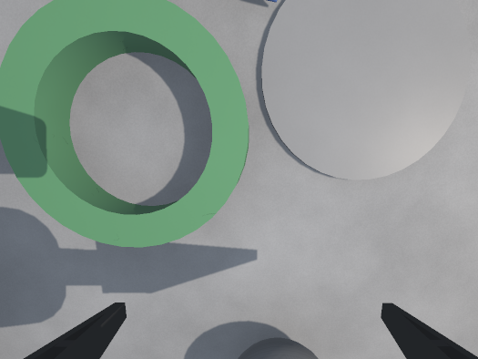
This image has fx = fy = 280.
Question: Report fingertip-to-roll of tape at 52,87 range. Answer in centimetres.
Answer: The separation between the fingertips and the roll of tape measures 13.0 centimeters.

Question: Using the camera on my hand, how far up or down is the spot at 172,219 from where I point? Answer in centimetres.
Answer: The up/down move of the end effector in its own frame that lines it up with the spot at 172,219 is 2.3 centimeters up.

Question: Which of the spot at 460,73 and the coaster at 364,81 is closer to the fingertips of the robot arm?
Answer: Checking the spot at 460,73 against the coaster, the one nearer my gripper is the coaster.

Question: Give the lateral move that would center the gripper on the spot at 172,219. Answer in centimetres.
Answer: The lateral shift required before the jaws line up with the spot at 172,219 is 3.8 centimeters to the left.

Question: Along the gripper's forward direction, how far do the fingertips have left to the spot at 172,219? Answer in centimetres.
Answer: In the gripper's forward direction, the gap from the tips to the spot at 172,219 measures 4.1 centimeters.

